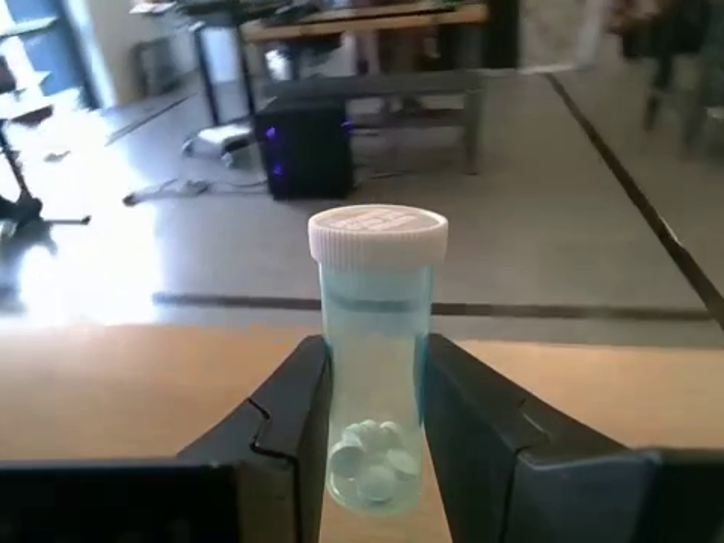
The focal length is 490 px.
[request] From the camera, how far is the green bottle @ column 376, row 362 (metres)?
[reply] 0.09 m
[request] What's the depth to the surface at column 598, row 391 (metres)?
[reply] 0.15 m
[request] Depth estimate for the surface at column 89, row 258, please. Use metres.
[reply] 2.32 m
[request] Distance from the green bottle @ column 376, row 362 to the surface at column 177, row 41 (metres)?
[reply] 5.59 m
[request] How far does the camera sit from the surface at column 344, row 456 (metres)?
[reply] 0.11 m
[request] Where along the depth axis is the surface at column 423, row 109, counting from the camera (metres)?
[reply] 3.16 m
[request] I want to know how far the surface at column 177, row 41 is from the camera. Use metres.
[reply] 4.82 m
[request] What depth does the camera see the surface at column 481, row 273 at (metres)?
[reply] 2.01 m
